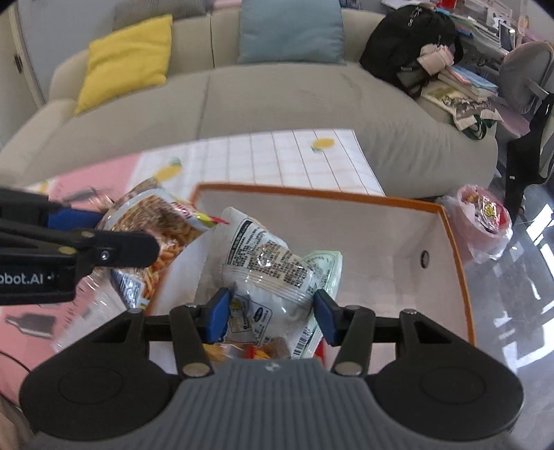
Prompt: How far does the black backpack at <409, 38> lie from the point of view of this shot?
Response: 64.2 cm

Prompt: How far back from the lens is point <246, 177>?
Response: 47.1 cm

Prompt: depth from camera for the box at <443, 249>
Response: 25.1 cm

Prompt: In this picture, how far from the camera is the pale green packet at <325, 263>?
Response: 14.6 cm

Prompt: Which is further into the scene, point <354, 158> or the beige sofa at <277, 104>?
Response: The beige sofa at <277, 104>

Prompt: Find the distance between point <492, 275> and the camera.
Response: 74.4 cm

